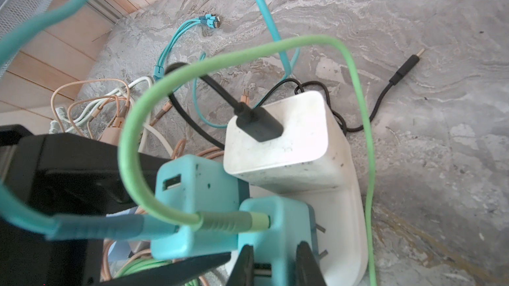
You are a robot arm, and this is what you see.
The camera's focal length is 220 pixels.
The vertical direction in the picture that takes the white adapter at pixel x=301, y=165 to the teal plug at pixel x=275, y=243 is down.
On the horizontal axis of the image, the gripper is positioned relative to the white adapter on the left.
